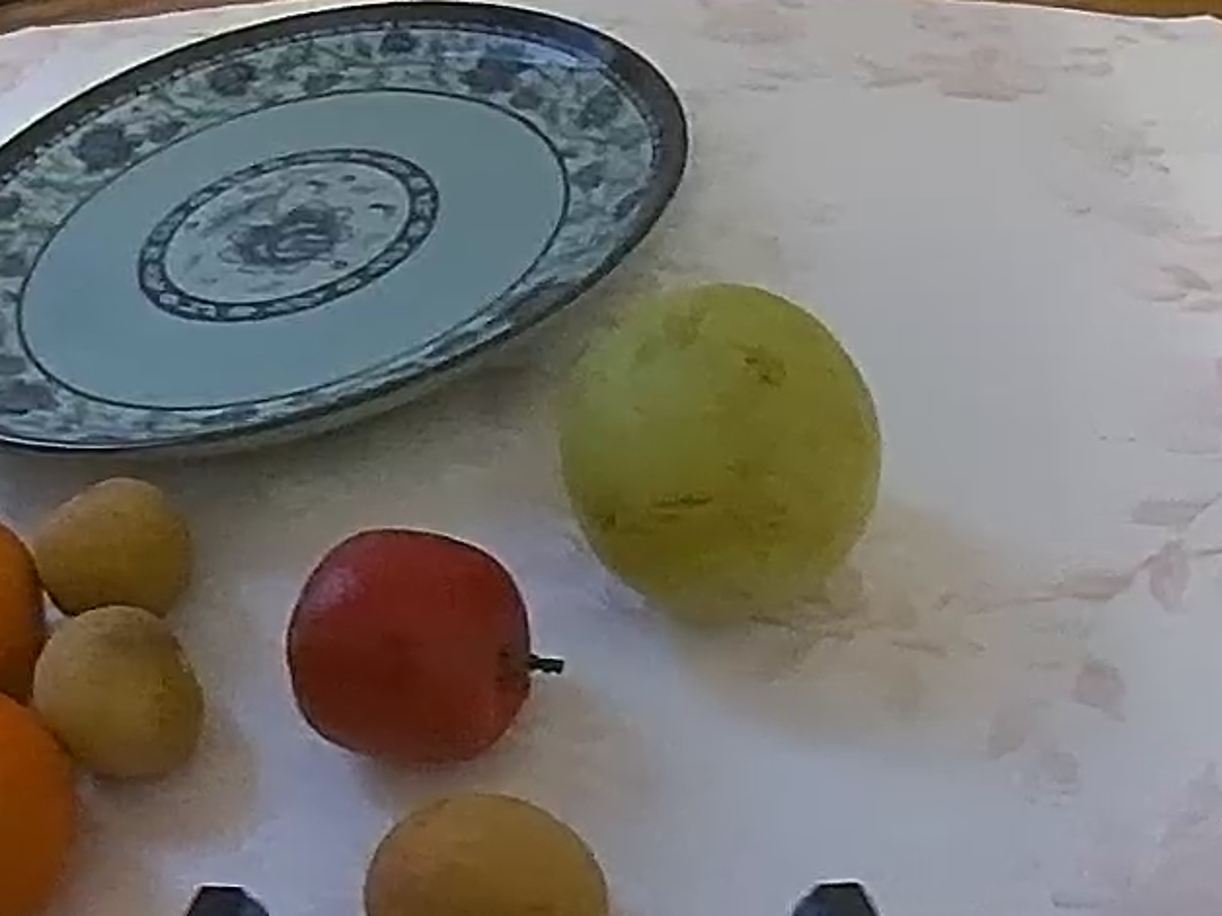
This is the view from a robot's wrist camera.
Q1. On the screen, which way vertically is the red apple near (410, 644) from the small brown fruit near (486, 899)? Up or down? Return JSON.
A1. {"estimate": "up"}

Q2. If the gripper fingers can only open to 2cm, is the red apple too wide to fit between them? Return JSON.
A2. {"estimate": true}

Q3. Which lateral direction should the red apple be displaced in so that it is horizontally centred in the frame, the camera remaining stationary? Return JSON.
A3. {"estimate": "right"}

